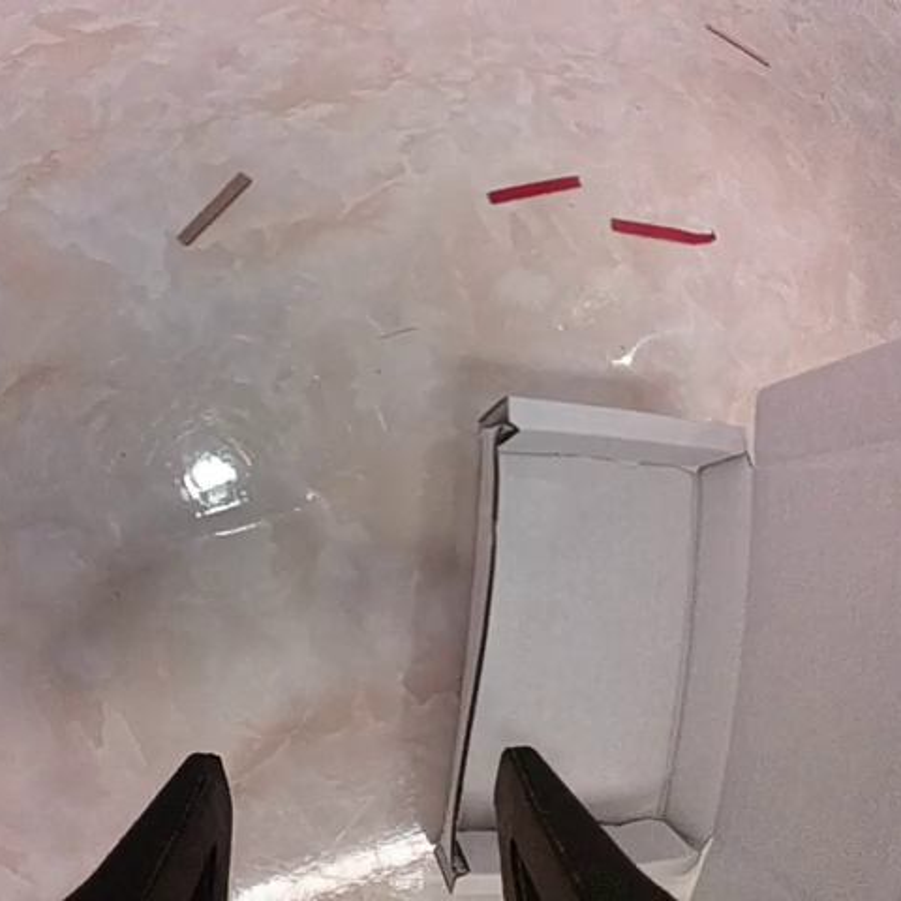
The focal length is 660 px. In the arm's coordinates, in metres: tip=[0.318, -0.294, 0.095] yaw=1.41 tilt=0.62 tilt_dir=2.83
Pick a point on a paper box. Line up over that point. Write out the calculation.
Paper box: pixel (712, 627)
Spot straight below the gripper: (328, 680)
Offset right in the picture ≈ 0.119 m
Offset up in the picture ≈ 0.007 m
Picture right, in the arm's axes = (cos(yaw), sin(yaw)) = (cos(1.41), sin(1.41)) = (0.160, 0.987)
Picture up, in the arm's axes = (-sin(yaw), cos(yaw)) = (-0.987, 0.160)
Move = offset right · picture right + offset up · picture up = 0.119 · (0.160, 0.987) + 0.007 · (-0.987, 0.160) = (0.012, 0.119) m
New position = tip + move = (0.318, -0.294) + (0.012, 0.119) = (0.330, -0.175) m
Length of the move = √(0.012² + 0.119²) = 0.120 m
Already lined up (within 0.02 m)? 0.120 ≥ 0.02, so no
